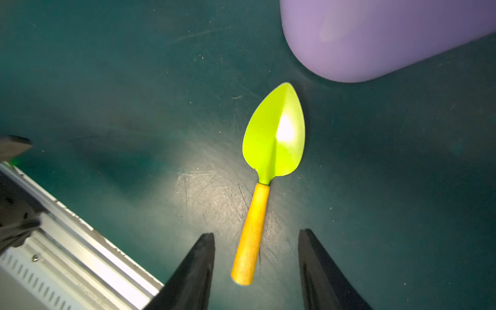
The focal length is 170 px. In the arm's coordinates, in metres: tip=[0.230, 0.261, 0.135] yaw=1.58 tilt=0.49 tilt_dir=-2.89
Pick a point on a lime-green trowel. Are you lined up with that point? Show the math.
Lime-green trowel: at (274, 134)
Going straight down, the gripper lands at: (264, 194)
Error right in the image ≈ 0.012 m
Error up in the image ≈ 0.066 m
Image right, in the arm's axes = (cos(yaw), sin(yaw)) = (cos(1.58), sin(1.58)) = (-0.009, 1.000)
Image up, in the arm's axes = (-sin(yaw), cos(yaw)) = (-1.000, -0.009)
Move = error right · image right + error up · image up = 0.012 · (-0.009, 1.000) + 0.066 · (-1.000, -0.009) = (-0.066, 0.011) m
Goal = tip + move = (0.230, 0.261) + (-0.066, 0.011) = (0.164, 0.272) m
Length of the move = √((-0.066)² + 0.011²) = 0.067 m
Lined up (within 0.02 m)? 0.067 ≥ 0.02, so no
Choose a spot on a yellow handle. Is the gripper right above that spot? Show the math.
Yellow handle: at (248, 248)
Going straight down, the gripper lands at: (264, 194)
Error right in the image ≈ -0.016 m
Error up in the image ≈ -0.053 m
Image right, in the arm's axes = (cos(yaw), sin(yaw)) = (cos(1.58), sin(1.58)) = (-0.009, 1.000)
Image up, in the arm's axes = (-sin(yaw), cos(yaw)) = (-1.000, -0.009)
Move = error right · image right + error up · image up = -0.016 · (-0.009, 1.000) + (-0.053) · (-1.000, -0.009) = (0.053, -0.016) m
Goal = tip + move = (0.230, 0.261) + (0.053, -0.016) = (0.283, 0.245) m
Length of the move = √(0.053² + (-0.016)²) = 0.055 m
Lined up (within 0.02 m)? 0.055 ≥ 0.02, so no
